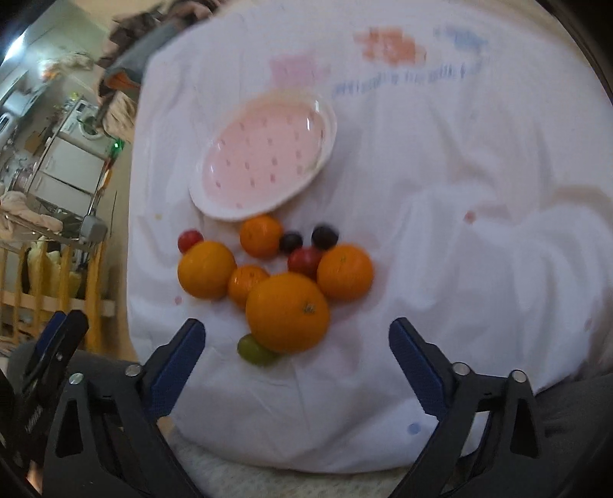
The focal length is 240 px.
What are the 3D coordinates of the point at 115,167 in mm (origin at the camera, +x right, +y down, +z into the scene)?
(-1843, -882, 1740)

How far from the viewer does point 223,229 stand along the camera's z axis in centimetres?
25.8

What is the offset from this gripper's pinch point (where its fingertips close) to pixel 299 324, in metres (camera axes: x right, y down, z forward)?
(0.000, 0.009, 0.022)

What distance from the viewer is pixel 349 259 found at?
6.65 inches

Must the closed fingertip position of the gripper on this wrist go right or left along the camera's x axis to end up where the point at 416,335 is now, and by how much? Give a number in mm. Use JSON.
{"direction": "right", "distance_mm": 50}

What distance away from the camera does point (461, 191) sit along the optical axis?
0.560 feet

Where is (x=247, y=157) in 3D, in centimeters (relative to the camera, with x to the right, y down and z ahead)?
(-6.5, -12.7, 28.5)

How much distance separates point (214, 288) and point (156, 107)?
0.442 m

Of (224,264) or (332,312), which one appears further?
(224,264)

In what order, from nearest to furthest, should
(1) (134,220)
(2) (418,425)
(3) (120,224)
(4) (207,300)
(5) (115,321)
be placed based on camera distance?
1. (2) (418,425)
2. (4) (207,300)
3. (1) (134,220)
4. (5) (115,321)
5. (3) (120,224)

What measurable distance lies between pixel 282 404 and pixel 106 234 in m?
1.960

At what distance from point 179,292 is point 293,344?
0.168 metres

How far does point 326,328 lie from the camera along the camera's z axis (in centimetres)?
16.4

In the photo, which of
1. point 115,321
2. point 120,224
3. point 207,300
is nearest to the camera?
point 207,300

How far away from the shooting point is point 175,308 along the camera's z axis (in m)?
0.246

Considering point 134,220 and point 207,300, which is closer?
point 207,300

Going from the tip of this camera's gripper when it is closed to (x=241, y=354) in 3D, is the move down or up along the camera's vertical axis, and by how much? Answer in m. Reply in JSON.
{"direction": "down", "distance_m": 0.045}

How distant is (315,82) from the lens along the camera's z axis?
276 millimetres

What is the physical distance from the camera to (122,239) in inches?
49.78

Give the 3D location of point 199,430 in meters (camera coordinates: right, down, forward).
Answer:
(-0.110, 0.198, 0.194)

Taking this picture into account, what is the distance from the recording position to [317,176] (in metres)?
0.233

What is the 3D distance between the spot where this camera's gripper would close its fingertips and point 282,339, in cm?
3.4

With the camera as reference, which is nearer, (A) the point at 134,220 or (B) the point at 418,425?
(B) the point at 418,425

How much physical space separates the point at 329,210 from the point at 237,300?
0.390 ft

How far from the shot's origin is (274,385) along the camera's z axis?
0.179 meters

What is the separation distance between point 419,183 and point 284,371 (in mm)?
205

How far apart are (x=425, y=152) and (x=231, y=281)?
0.224 metres
